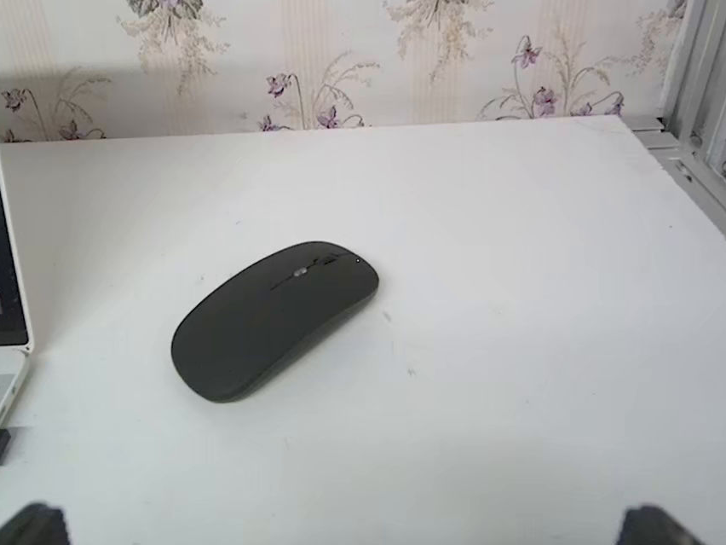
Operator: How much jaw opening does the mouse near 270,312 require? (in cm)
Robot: Maybe 5.2 cm.
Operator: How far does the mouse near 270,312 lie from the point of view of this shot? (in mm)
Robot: The camera is 284 mm from the mouse near 270,312.
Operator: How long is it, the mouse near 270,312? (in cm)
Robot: It comes to about 10.7 cm.
